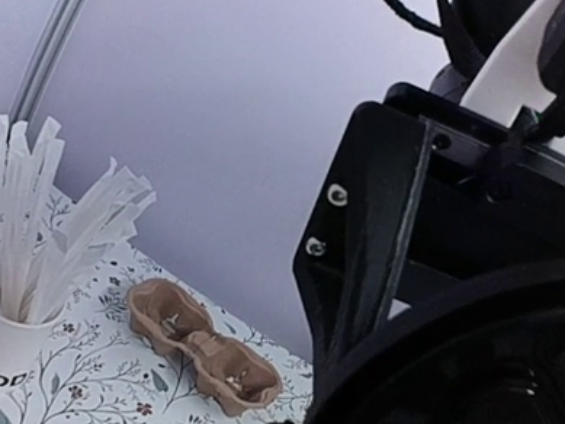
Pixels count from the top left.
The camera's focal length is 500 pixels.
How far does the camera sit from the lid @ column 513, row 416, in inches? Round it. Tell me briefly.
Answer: Roughly 3 inches.
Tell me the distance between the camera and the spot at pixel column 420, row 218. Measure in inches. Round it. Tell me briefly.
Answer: I'd say 6 inches.
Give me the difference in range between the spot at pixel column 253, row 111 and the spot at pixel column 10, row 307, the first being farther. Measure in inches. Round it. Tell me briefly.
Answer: Just about 14 inches.
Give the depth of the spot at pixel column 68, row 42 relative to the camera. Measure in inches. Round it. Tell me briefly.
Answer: Approximately 29 inches.
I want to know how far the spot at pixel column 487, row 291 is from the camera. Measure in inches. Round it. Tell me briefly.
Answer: It's 3 inches away.
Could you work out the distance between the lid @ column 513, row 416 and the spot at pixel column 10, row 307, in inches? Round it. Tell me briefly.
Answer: Just about 15 inches.
